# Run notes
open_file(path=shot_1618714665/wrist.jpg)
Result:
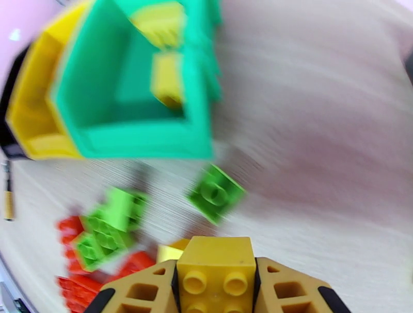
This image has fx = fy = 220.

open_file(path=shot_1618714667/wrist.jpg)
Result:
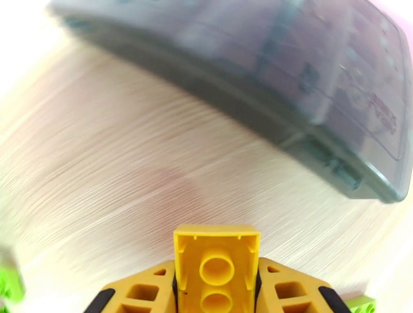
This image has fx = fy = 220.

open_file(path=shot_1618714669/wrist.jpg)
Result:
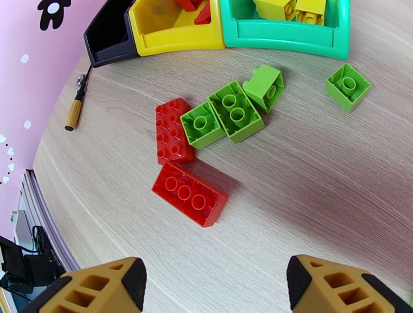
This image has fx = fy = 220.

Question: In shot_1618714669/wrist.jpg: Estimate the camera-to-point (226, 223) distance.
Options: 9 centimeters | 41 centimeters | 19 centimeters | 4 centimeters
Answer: 19 centimeters

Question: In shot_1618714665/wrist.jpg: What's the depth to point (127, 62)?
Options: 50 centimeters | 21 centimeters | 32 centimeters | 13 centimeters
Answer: 21 centimeters

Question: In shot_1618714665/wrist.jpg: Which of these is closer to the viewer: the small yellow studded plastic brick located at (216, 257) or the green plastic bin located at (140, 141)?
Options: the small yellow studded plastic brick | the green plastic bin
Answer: the small yellow studded plastic brick

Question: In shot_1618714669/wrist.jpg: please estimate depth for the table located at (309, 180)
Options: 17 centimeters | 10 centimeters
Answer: 17 centimeters

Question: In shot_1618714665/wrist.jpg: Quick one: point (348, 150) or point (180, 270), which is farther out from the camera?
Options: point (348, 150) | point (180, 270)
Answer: point (348, 150)

